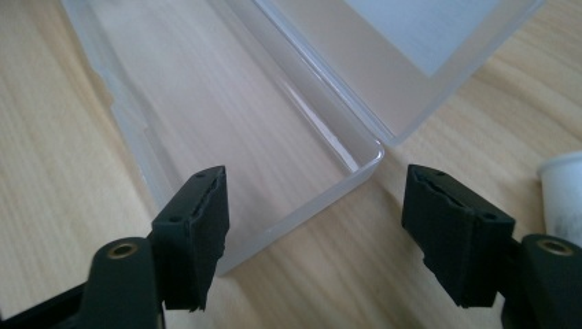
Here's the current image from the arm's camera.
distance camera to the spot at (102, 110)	13 centimeters
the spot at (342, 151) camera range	12 centimeters
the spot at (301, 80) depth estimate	13 centimeters
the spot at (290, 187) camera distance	11 centimeters
